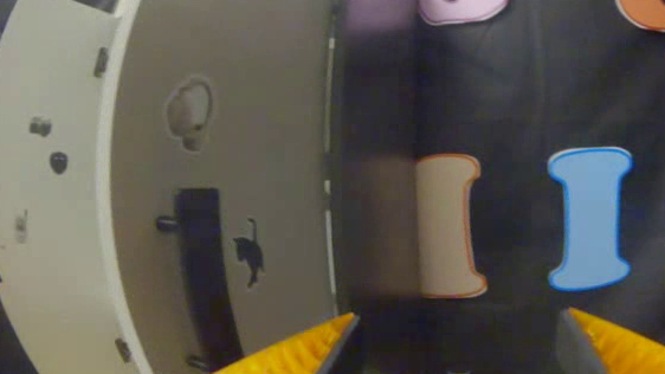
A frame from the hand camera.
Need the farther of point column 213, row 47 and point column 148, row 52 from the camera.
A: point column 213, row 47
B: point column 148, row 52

A

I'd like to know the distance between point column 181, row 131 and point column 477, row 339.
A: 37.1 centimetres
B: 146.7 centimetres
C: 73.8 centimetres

C

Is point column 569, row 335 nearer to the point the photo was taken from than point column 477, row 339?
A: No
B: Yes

B

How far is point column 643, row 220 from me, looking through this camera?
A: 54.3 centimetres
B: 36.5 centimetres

A

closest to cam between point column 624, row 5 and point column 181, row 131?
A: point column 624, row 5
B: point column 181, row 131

B

